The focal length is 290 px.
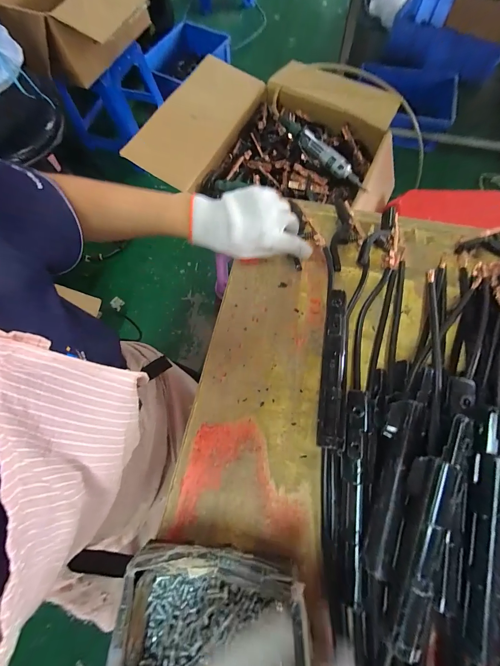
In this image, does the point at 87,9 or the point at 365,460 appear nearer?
the point at 365,460

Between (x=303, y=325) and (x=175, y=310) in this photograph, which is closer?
(x=303, y=325)

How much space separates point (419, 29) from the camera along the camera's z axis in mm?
1460

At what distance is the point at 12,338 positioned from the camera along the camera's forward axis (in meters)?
0.179

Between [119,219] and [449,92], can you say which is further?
[449,92]

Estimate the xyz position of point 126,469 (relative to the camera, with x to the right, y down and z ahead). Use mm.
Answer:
(-154, 164, 386)

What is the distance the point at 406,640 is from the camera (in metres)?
0.265

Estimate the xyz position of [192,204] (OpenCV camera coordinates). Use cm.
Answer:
(-7.3, -16.7, 35.4)

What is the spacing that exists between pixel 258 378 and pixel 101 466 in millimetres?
209

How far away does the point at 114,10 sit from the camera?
2.805 ft

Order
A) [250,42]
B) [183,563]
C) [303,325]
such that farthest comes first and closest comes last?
1. [250,42]
2. [303,325]
3. [183,563]

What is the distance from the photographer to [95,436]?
246 mm

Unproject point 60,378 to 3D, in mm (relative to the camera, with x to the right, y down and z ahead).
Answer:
(-136, 30, 214)

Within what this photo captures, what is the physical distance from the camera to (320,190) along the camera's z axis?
26.06 inches

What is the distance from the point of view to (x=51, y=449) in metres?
0.219

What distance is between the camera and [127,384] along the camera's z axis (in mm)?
266

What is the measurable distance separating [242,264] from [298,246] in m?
0.100

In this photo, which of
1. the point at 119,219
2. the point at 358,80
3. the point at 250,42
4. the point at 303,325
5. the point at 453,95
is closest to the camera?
the point at 119,219

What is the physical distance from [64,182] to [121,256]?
105.7 centimetres

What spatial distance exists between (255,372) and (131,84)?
167.9cm

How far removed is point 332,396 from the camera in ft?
1.120

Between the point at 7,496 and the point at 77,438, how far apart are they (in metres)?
0.054

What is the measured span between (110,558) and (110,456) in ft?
0.730
